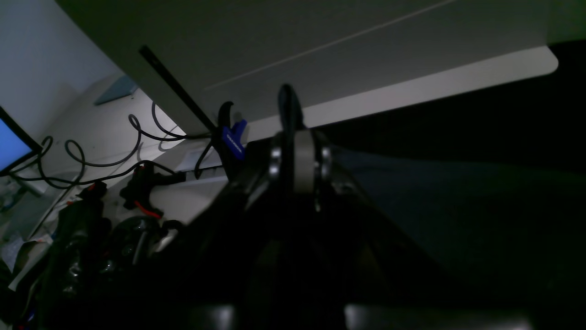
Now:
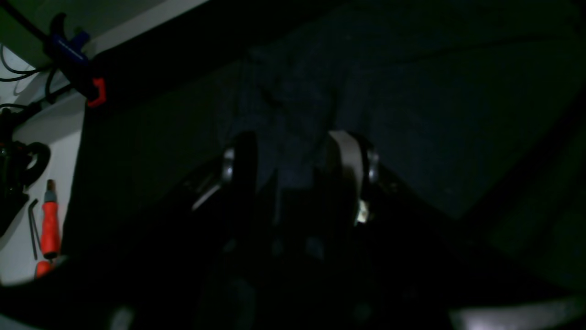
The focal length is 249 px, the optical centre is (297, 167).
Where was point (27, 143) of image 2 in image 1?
[165, 214]
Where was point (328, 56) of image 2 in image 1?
out of view
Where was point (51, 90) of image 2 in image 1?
[200, 167]
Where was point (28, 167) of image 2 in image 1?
[162, 245]
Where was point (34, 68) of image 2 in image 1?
[184, 133]
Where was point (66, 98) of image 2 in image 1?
[212, 178]
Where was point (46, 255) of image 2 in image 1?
out of view
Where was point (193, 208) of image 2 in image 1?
on the gripper
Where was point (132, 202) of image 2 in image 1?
out of view
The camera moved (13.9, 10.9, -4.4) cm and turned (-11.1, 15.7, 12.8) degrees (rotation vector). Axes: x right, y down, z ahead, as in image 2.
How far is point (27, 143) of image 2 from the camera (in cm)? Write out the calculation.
In image 1: (165, 214)
Lens distortion: too large to triangulate
Depth ≈ 42.7 cm
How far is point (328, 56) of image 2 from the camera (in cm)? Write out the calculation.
In image 1: out of view, so can't triangulate
Depth ≈ 28.8 cm
